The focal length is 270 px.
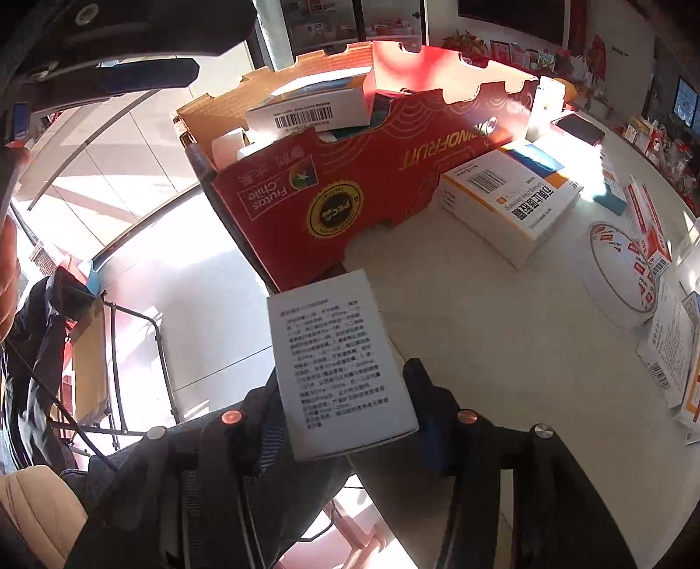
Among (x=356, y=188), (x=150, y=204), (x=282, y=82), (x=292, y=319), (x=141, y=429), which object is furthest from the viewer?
(x=150, y=204)

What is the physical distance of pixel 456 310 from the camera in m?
0.147

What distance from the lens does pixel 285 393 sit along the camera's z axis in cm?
8.8

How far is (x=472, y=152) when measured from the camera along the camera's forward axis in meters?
0.165

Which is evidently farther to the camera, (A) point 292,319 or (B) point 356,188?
(B) point 356,188

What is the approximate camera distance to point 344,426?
82 mm

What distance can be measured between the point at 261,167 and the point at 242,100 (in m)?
0.252

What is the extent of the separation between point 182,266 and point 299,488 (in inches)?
42.02

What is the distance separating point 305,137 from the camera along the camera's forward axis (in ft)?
0.298

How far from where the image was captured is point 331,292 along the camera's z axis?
10.8cm

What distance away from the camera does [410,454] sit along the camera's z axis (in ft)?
0.366

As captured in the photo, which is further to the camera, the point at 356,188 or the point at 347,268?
the point at 347,268

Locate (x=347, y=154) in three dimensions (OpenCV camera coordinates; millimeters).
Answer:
(-1, -63, 109)

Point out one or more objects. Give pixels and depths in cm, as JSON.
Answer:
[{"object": "small white carton", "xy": [341, 363], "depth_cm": 9.4}]

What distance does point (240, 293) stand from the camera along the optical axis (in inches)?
33.80

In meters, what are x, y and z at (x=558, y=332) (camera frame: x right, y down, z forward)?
(0.130, 0.023, 0.129)

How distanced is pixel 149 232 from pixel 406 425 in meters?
1.566

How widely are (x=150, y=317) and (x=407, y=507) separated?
111.3cm
